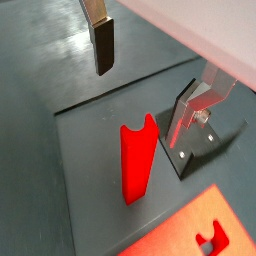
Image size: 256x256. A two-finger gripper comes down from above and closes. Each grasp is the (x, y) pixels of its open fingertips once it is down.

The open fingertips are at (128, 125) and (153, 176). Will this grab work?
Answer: Yes

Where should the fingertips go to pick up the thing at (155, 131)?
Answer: [[115, 162], [159, 139]]

